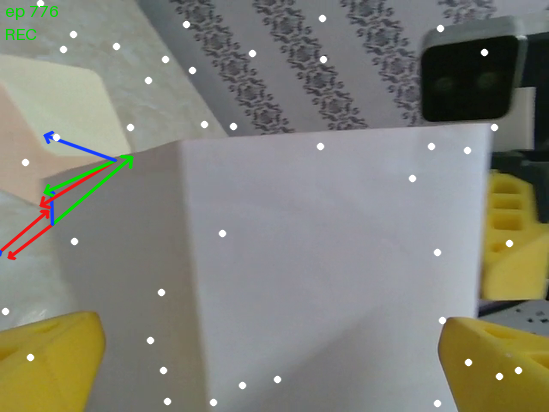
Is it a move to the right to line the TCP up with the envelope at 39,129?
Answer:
no
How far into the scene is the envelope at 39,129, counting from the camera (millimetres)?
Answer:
322
